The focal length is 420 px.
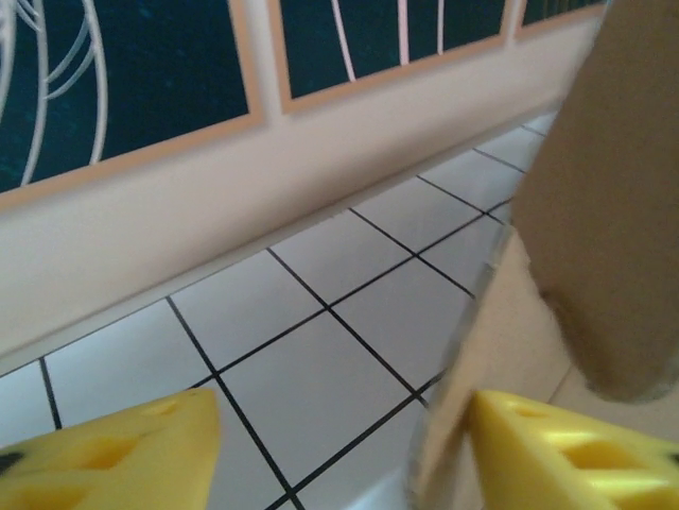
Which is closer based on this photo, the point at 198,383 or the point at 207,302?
the point at 198,383

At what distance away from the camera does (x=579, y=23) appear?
612 mm

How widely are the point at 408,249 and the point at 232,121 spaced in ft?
0.64

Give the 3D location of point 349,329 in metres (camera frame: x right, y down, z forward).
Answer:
(0.009, 0.056, 0.326)

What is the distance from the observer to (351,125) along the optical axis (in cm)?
44.3

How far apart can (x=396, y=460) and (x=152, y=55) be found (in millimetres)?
318

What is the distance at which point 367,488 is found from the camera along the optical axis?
23.8cm

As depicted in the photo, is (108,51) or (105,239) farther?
(105,239)

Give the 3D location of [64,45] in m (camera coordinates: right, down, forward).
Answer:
(-0.175, -0.136, 0.266)

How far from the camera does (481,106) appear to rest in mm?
563

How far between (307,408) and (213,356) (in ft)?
0.28

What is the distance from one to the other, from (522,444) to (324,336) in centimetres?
25.6

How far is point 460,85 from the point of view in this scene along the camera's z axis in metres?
0.52

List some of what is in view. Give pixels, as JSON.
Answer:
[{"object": "paper box", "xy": [605, 213]}]

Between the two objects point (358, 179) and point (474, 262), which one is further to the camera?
point (358, 179)

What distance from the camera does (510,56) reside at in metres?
0.55

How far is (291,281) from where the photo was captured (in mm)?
367

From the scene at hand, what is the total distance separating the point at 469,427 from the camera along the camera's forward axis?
9.6 cm
